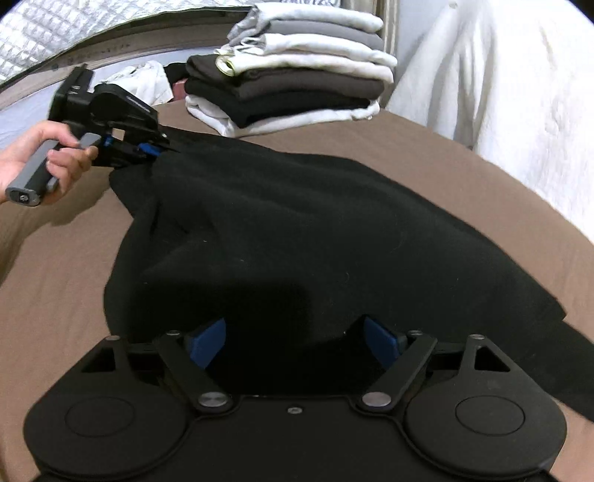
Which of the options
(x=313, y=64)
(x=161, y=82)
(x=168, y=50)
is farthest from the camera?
(x=168, y=50)

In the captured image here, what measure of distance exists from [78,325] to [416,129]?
68.7 centimetres

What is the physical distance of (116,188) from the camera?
28.7 centimetres

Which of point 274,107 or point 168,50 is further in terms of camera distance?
point 168,50

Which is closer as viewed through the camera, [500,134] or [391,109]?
[500,134]

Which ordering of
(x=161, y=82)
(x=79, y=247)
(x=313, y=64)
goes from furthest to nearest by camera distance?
(x=161, y=82), (x=313, y=64), (x=79, y=247)

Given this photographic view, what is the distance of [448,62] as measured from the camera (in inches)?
23.12

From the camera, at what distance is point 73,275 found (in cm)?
20.2

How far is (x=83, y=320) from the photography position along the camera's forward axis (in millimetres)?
169

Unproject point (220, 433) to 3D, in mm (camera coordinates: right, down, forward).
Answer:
(-14, 35, 46)

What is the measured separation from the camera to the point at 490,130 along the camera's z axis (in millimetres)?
520

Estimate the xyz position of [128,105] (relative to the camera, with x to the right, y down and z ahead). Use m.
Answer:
(-0.182, -0.171, 0.232)

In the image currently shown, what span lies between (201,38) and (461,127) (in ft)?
3.293

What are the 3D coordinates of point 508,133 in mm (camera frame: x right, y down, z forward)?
(549, -323, 491)

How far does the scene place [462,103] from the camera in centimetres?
60.9

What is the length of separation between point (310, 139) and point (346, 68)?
0.574 ft

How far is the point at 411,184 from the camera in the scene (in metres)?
0.345

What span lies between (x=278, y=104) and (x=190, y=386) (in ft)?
1.504

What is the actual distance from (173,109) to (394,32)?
1.074 metres

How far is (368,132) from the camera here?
485 millimetres

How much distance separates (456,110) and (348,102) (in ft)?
1.374

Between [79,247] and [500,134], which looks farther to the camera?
[500,134]

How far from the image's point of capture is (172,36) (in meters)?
0.733
